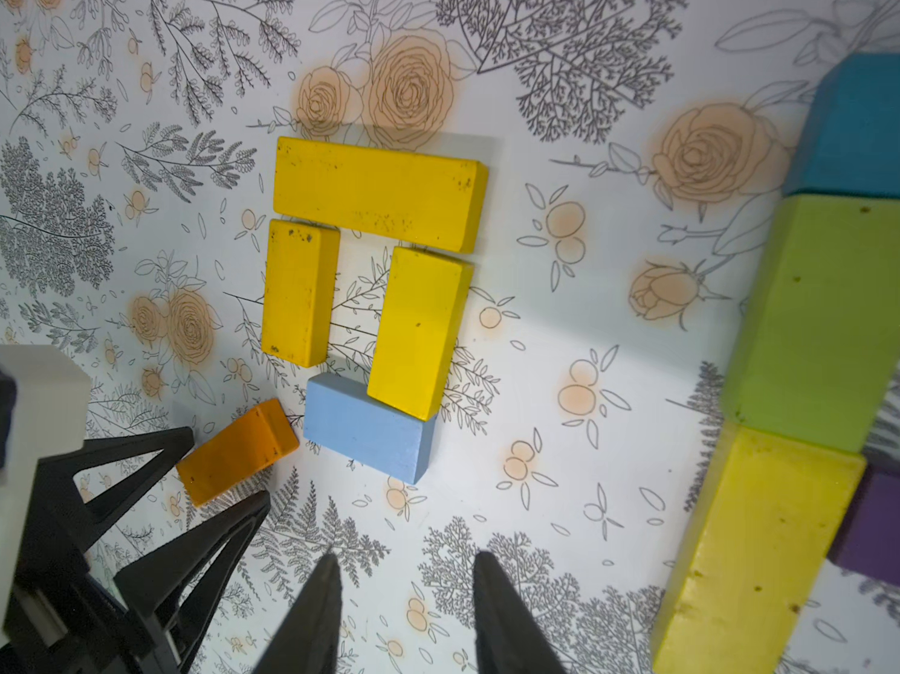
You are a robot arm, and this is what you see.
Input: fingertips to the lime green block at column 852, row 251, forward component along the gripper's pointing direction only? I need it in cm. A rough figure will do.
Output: About 4 cm along the axis.
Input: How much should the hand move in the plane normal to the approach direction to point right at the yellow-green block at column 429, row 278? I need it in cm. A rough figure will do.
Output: You'd move 1 cm to the right and 4 cm up.
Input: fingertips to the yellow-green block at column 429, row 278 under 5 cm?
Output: no
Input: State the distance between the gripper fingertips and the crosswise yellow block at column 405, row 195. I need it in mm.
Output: Close to 117 mm.
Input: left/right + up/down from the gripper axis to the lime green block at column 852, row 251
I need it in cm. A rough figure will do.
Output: The sideways and vertical offset from the gripper's axis to the lime green block at column 852, row 251 is 11 cm to the right and 6 cm up.
